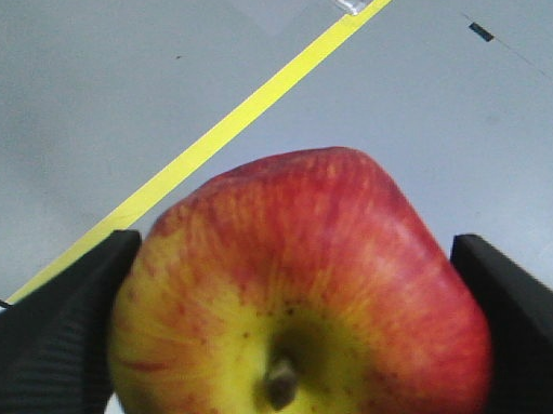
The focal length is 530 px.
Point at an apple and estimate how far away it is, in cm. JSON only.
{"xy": [292, 289], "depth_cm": 9.2}
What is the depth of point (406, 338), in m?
0.089
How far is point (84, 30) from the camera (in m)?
1.371
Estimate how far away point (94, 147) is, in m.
1.226
